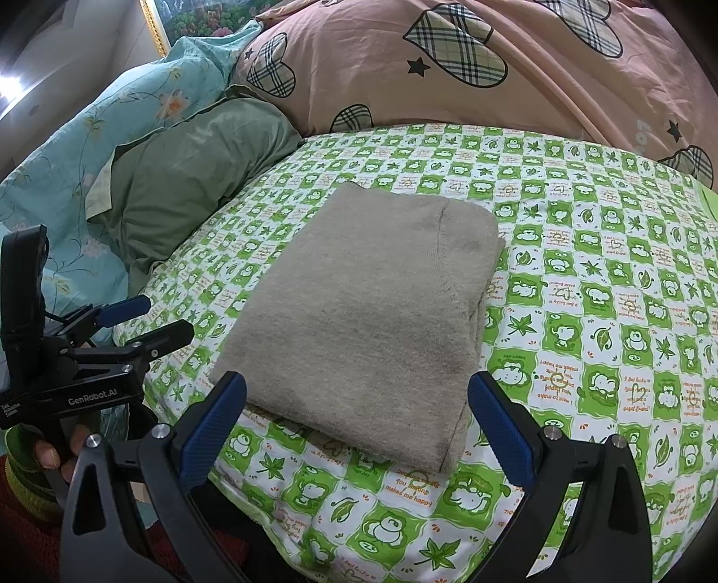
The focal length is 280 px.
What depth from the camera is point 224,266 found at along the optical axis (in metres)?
0.42

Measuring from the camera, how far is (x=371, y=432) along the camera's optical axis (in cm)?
16.6

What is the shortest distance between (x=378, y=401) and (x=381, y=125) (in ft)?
1.98

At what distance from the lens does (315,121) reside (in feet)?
2.03

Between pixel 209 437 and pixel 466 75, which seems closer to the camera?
pixel 209 437

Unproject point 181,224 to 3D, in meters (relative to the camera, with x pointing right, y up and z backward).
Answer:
(-0.397, 0.162, -0.524)

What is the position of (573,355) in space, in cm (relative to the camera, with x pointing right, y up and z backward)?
(17.6, -4.8, -16.8)

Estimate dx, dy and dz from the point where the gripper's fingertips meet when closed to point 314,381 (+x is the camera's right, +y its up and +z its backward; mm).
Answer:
(-32, -28, -70)

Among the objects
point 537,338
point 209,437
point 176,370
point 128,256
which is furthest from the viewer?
point 128,256

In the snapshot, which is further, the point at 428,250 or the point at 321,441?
the point at 428,250

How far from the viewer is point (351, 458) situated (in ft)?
0.63

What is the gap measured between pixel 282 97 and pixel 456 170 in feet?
1.77

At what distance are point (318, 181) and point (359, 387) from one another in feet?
1.41

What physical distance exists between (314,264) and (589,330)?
0.27 m

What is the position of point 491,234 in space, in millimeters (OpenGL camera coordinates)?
(142, 64, -260)

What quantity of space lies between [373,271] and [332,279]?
37mm

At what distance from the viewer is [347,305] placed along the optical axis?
22.4 centimetres

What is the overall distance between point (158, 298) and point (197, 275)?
10.3 centimetres

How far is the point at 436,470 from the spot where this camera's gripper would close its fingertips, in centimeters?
8.5

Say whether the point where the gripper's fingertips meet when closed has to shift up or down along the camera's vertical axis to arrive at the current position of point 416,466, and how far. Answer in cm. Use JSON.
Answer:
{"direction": "down", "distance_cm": 7.1}

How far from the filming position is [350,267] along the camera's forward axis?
9.95 inches

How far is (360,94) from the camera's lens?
19.73 inches

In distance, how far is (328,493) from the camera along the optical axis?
7.18 inches

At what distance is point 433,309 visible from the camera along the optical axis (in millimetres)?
198

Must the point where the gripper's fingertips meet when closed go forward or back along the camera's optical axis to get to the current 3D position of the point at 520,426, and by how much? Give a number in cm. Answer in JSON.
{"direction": "back", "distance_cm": 5.7}

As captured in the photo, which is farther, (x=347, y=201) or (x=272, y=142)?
(x=272, y=142)

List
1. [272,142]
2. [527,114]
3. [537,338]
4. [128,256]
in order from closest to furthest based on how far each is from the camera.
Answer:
1. [537,338]
2. [527,114]
3. [128,256]
4. [272,142]
